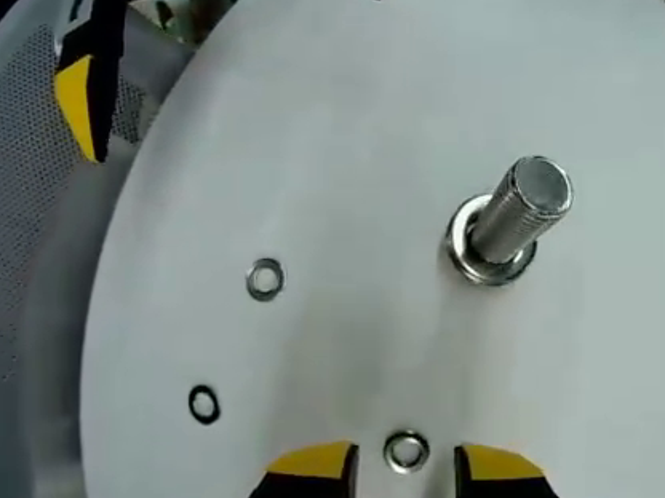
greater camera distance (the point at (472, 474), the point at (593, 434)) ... the point at (593, 434)
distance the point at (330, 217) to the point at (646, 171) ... 177 millimeters
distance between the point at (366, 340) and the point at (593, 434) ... 114 millimeters
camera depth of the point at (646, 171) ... 126 millimeters
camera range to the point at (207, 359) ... 145 millimeters
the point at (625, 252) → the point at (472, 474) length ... 131 millimeters
